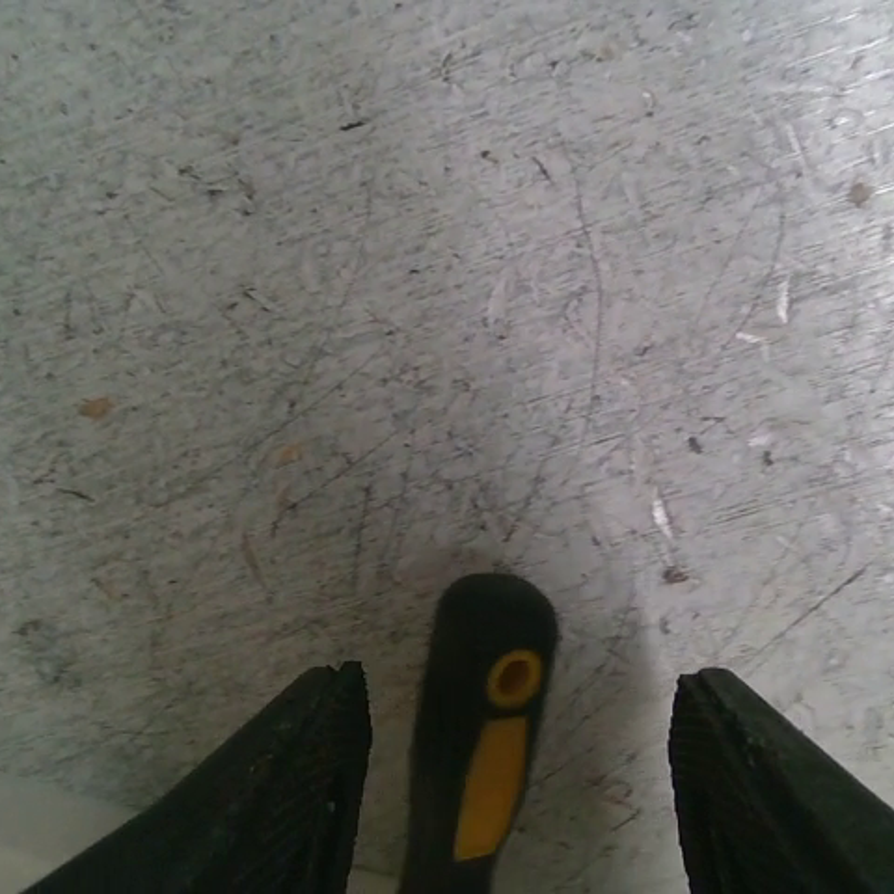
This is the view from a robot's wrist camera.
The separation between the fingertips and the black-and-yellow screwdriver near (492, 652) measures 0.4in.
